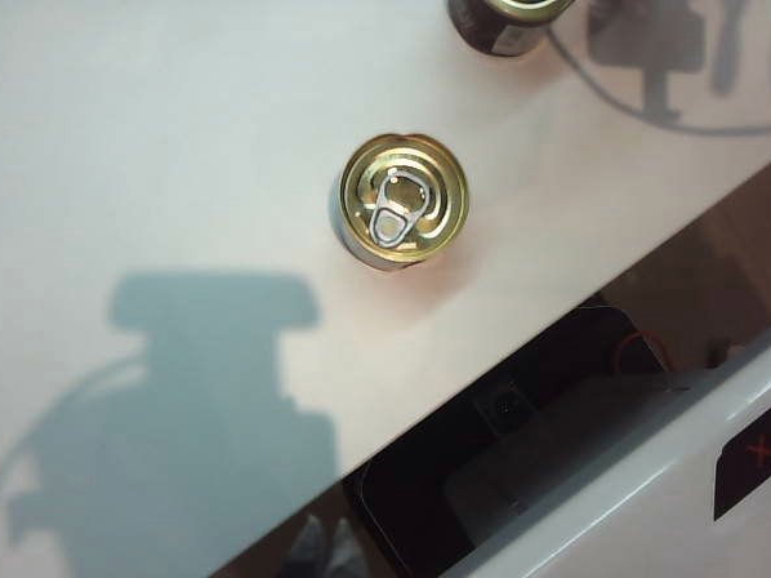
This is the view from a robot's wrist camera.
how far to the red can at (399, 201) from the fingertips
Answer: around 0.171 m
